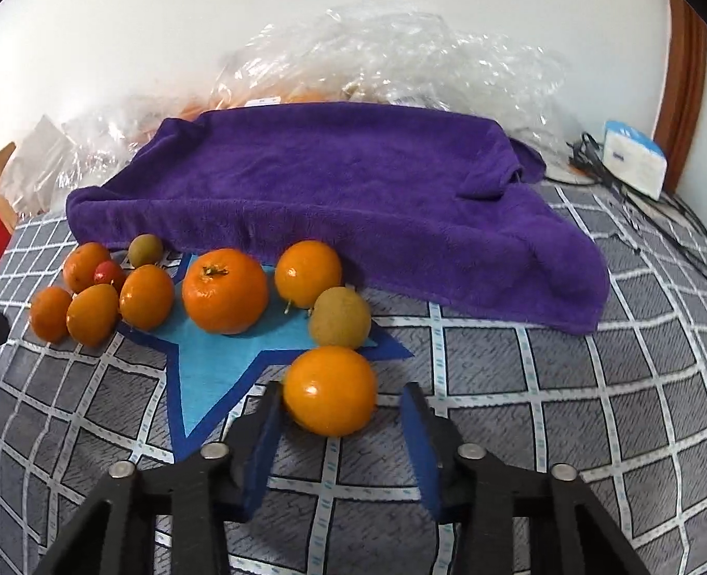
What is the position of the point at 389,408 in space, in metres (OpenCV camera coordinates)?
(0.014, 0.048, 0.119)

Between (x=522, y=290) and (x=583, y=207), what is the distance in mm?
153

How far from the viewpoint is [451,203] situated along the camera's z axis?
205mm

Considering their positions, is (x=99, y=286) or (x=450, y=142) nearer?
(x=99, y=286)

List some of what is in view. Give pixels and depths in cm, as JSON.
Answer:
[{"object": "purple towel", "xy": [337, 184], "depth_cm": 22.9}]

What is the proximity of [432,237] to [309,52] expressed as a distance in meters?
0.359

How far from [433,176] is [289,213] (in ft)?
0.442

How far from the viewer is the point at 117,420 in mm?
111

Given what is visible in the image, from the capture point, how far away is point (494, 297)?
0.466 ft

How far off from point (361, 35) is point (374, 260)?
360 millimetres

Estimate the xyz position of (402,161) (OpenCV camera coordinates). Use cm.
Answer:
(4.2, -10.6, 25.3)

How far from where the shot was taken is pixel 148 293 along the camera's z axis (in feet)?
0.462

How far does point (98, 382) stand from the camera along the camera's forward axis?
12.4 centimetres

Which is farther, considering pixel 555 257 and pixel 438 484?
pixel 555 257

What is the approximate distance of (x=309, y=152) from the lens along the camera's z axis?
275 mm

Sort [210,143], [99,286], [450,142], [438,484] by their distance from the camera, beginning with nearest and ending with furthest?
[438,484]
[99,286]
[450,142]
[210,143]

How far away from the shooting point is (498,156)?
21.3 centimetres

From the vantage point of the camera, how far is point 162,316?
0.481ft
